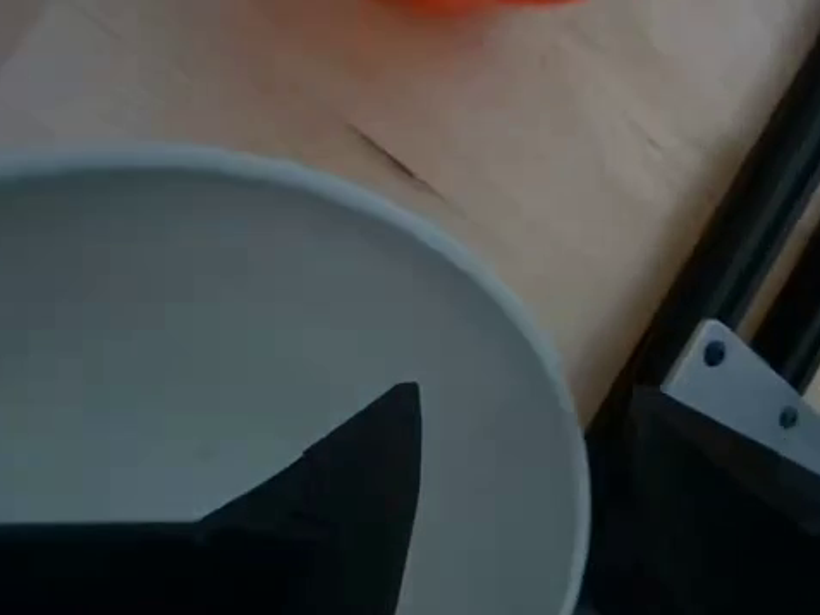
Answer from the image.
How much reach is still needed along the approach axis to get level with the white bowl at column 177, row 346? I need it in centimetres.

4

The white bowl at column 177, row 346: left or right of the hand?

left

